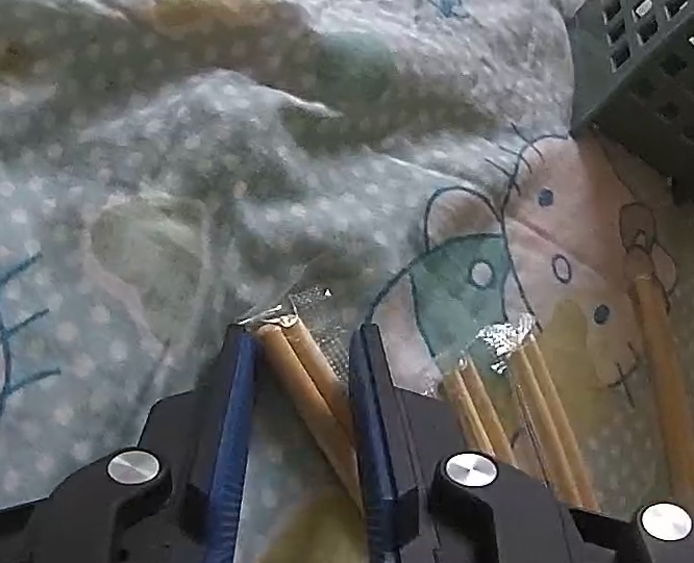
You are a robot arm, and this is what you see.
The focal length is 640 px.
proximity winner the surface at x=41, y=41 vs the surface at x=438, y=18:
surface at x=41, y=41
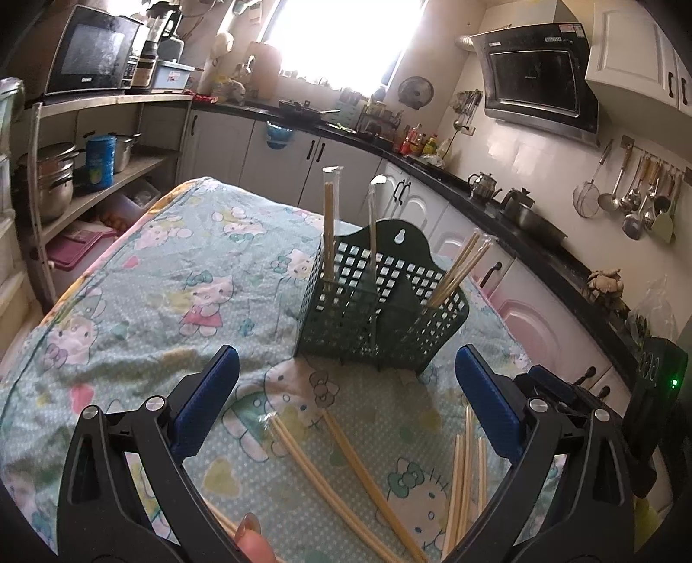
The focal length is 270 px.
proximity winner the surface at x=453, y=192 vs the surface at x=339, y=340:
surface at x=339, y=340
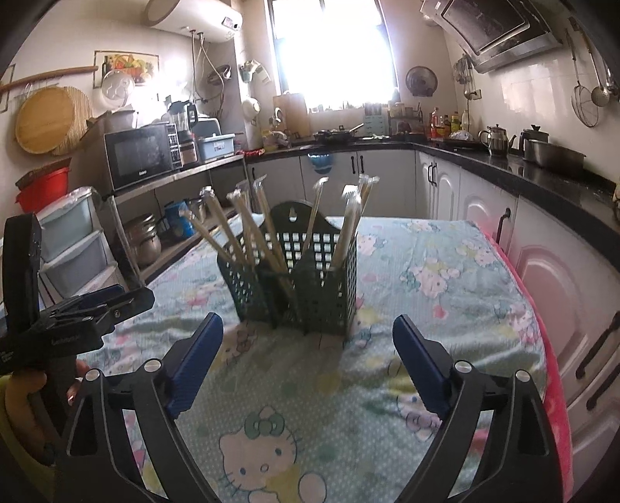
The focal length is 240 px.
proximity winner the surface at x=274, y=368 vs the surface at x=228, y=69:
surface at x=274, y=368
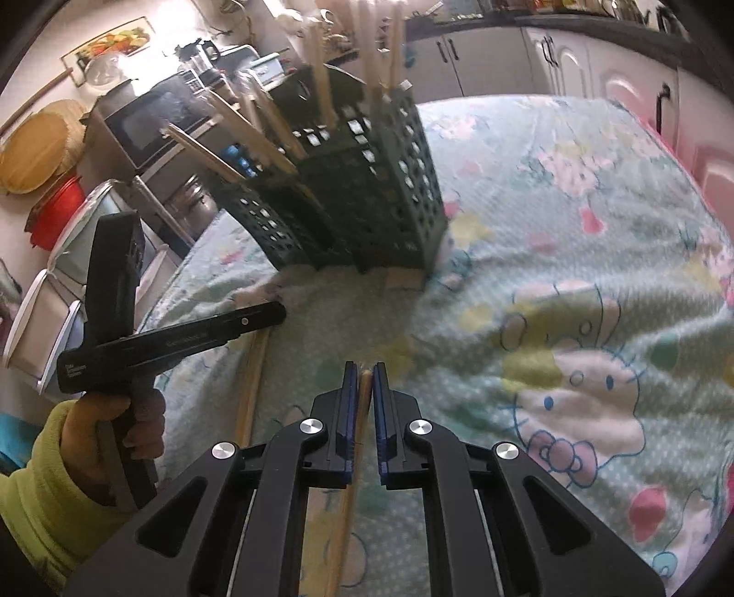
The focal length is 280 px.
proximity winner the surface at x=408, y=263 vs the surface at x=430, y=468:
surface at x=430, y=468
